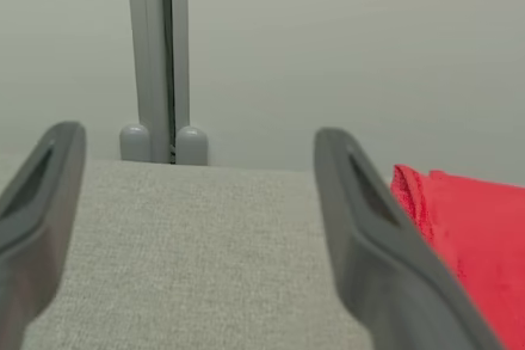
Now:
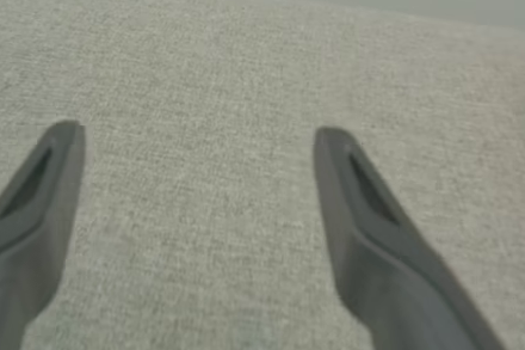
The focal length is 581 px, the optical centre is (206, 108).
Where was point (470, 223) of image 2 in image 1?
[295, 320]
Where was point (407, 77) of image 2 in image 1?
[271, 223]
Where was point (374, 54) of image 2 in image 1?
[252, 208]
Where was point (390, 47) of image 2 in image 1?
[264, 202]
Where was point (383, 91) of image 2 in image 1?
[253, 235]
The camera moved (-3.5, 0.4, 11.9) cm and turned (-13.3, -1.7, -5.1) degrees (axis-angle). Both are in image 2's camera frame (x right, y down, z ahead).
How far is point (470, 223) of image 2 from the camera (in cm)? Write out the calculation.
Same point in image 1: (295, 320)
Lens distortion: small
Corrected for the turn = (295, 320) rotated by (13.3, 1.7, 5.1) degrees = (295, 185)
Shift in x = 295 − 470 = -175 px
Pixels from centre = 295 − 206 = 89 px
Depth = (focal length × move right − pixels from centre × move ahead) ÷ shift = (581 × (-3.5) − 89 × 11.9) ÷ (-175) = (-2033.5 − 1059.1) ÷ (-175) = -3092.6 ÷ (-175) = 17.7 cm
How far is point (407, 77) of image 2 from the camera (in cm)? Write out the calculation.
Same point in image 1: (271, 223)
Lens distortion: small
Corrected for the turn = (271, 223) rotated by (13.3, 1.7, 5.1) degrees = (283, 93)
Shift in x = 283 − 407 = -124 px
Pixels from centre = 283 − 206 = 77 px
Depth = (focal length × move right − pixels from centre × move ahead) ÷ shift = (581 × (-3.5) − 77 × 11.9) ÷ (-124) = (-2033.5 − 916.3) ÷ (-124) = -2949.8 ÷ (-124) = 23.8 cm
